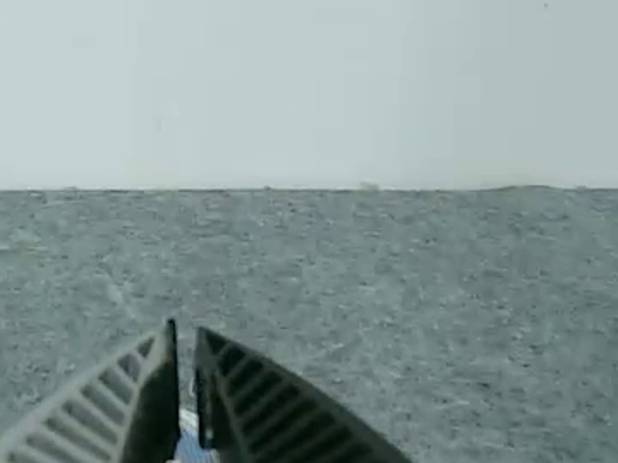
| pixel (153, 210) depth (from camera) | 40.3 centimeters |
| d(pixel (12, 222), pixel (153, 210)) | 7.1 centimeters |
| farther item, pixel (419, 144) vs pixel (251, 275) | pixel (419, 144) |
| pixel (462, 256) depth value | 40.5 centimeters |
